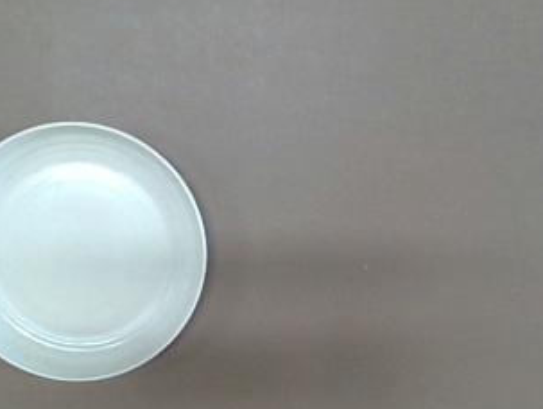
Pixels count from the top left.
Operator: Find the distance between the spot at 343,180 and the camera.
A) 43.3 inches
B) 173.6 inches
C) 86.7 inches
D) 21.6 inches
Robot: D)
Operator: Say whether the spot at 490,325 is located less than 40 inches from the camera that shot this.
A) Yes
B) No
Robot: A)
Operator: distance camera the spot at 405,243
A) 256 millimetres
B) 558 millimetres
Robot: B)
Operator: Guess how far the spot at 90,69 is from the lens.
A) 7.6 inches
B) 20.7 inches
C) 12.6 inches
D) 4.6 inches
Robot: B)
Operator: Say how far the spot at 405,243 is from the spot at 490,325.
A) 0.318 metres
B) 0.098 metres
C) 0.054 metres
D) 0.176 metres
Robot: B)
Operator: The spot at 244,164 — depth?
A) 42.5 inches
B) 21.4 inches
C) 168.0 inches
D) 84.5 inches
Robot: B)
